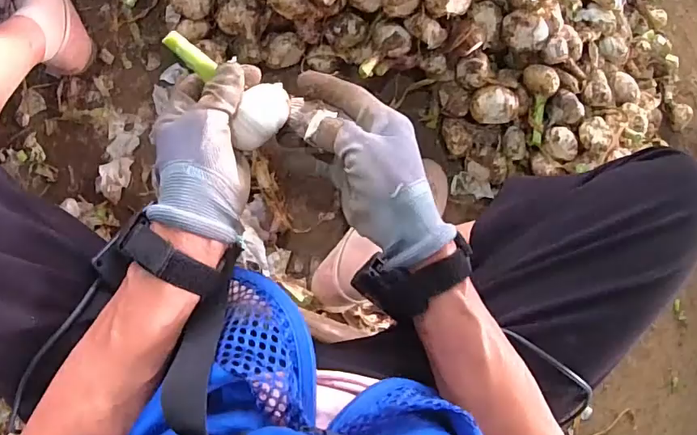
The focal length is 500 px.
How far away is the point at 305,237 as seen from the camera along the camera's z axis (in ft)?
2.20

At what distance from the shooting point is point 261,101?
13.91 inches

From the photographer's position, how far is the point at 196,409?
25.4cm

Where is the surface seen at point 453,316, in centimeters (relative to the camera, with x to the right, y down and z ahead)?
(7.3, 6.7, 33.4)

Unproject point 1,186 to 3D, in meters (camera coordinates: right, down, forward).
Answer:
(-0.235, -0.024, 0.283)

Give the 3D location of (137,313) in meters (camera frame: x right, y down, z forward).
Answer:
(-0.128, 0.059, 0.285)

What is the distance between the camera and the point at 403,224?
33.3 centimetres

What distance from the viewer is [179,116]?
32.5 cm

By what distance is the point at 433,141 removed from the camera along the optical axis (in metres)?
0.69

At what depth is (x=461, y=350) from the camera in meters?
0.33

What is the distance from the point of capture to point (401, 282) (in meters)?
0.35

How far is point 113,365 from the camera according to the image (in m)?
0.28
